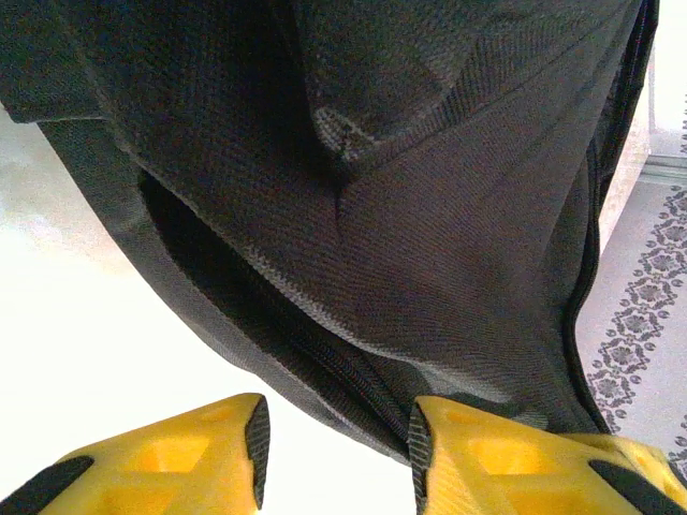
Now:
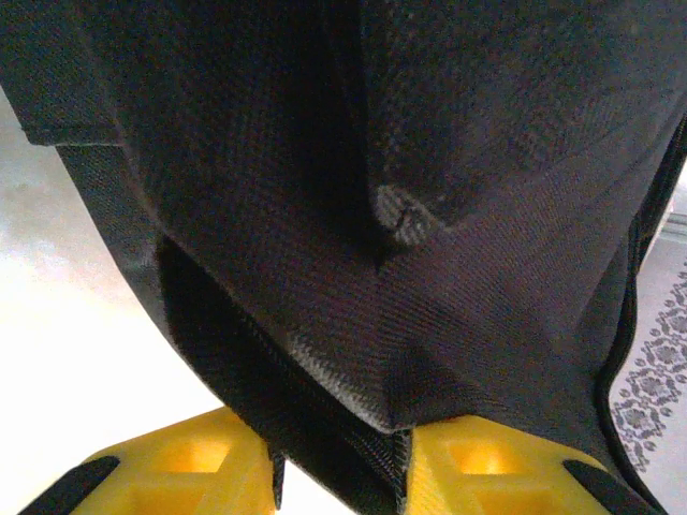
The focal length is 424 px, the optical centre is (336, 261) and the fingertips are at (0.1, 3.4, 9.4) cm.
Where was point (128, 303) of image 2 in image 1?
[122, 268]
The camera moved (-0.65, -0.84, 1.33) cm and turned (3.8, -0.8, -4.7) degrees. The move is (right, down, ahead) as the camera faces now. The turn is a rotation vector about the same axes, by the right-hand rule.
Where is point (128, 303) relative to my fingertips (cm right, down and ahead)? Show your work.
Same point in image 1: (122, 268)
Lens distortion: small
With the camera's turn undone = (122, 268) rotated by (-3.8, 0.8, 4.7) degrees = (128, 279)
Parallax in y = 279 - 303 = -24 px
Pixels from centre = 279 - 261 = 18 px
Depth = (focal length · move down - pixels from centre · move ahead) / parallax = (424 · (-0.84) - 18 · 1.33) / (-24) = (-356.16 - 23.94) / (-24) = -380.1 / (-24) = 15.8 cm
Right of the camera = (x - centre x) · depth / focal length = (128 - 336) · 15.8 / 424 = -7.8 cm
Down from the camera = (y - centre y) · depth / focal length = (303 - 261) · 15.8 / 424 = 1.6 cm
Offset = (right, down, depth) - fingertips = (-7.8, 1.6, 15.8) - (0.1, 3.4, 9.4) = (-7.9, -1.8, 6.4) cm
Between the fingers? no
